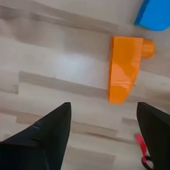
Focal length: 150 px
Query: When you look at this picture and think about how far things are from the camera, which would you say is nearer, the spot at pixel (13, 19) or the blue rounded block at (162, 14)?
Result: blue rounded block at (162, 14)
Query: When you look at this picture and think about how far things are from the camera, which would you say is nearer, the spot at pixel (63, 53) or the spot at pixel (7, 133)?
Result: spot at pixel (63, 53)
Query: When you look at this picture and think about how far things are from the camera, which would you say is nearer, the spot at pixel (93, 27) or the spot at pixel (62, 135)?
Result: spot at pixel (62, 135)
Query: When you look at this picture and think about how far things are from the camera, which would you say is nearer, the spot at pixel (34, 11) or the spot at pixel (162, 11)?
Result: spot at pixel (162, 11)
